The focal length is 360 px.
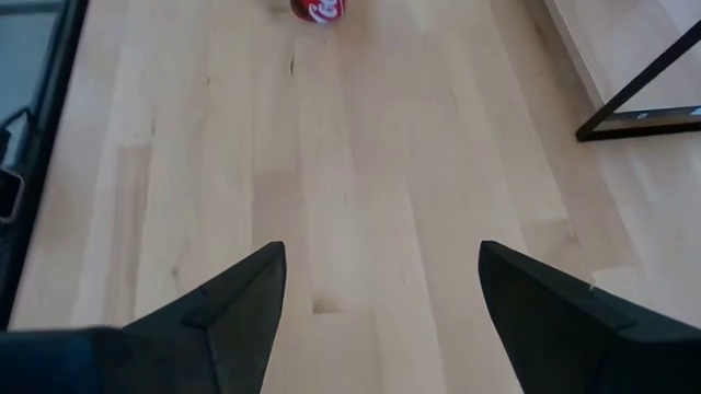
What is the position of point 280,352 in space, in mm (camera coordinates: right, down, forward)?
(-53, 120, 270)

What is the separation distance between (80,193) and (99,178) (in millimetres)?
19

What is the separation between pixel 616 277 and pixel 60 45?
59.6cm

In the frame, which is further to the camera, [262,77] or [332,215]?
[262,77]

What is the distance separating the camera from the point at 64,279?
0.288m

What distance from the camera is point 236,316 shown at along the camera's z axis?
68 millimetres

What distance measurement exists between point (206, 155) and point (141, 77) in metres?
0.126

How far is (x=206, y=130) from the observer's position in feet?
1.137

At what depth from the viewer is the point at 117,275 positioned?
29.0 cm

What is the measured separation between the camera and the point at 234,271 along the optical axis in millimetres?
81

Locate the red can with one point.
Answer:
(319,10)

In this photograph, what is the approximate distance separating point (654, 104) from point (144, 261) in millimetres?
466

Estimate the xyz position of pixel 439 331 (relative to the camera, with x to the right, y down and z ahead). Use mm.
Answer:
(71, 106, 279)

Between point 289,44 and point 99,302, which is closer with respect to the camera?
point 99,302

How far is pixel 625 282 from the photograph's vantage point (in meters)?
0.297

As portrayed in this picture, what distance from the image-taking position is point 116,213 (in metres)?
0.311

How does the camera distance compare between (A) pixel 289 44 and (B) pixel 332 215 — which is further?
(A) pixel 289 44

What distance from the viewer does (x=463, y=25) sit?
0.410 metres
